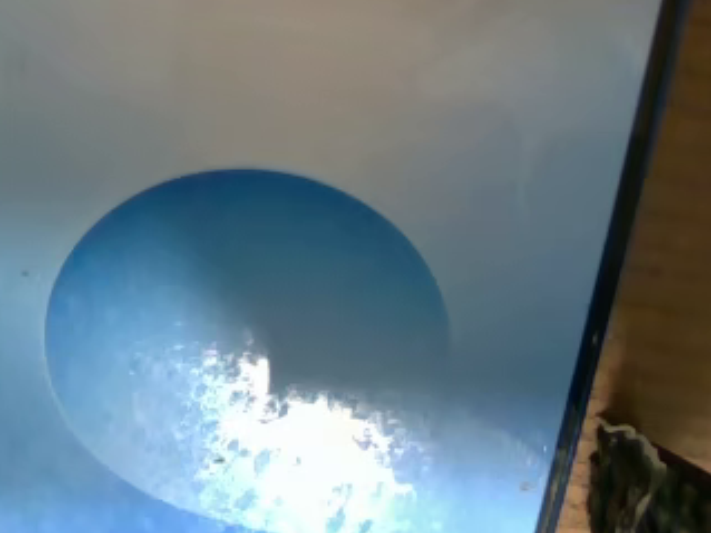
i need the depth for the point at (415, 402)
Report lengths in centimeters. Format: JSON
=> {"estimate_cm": 8.8}
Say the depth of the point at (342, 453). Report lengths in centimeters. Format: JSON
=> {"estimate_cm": 8.9}
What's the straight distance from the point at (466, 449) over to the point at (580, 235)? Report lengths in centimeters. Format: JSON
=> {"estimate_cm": 3.0}
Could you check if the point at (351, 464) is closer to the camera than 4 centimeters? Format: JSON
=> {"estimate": false}
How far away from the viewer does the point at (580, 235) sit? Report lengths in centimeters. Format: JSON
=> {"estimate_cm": 8.3}
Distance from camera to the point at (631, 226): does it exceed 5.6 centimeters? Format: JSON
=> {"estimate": true}
